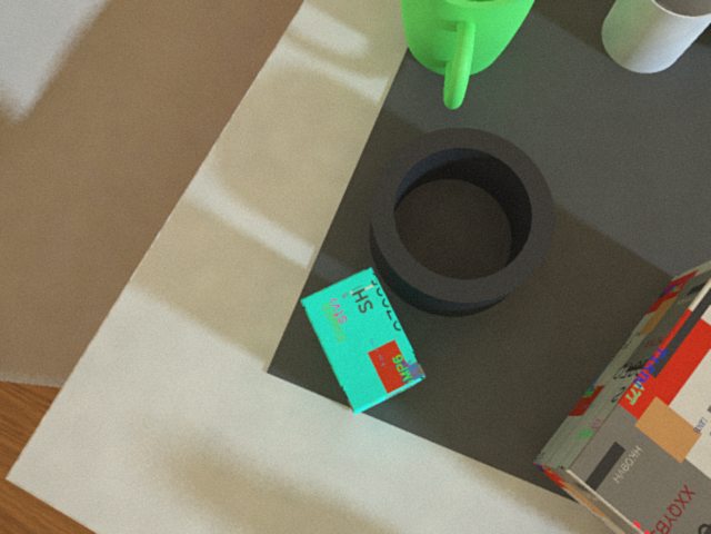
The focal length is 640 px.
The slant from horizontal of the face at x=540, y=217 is 0 deg.
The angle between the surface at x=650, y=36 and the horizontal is 89 deg.
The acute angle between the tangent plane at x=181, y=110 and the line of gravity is 0 deg.
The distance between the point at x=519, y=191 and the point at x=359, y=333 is 14.2 centimetres.
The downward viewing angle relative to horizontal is 76 deg.
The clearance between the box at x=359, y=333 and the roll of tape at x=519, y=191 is 1.7 centimetres.
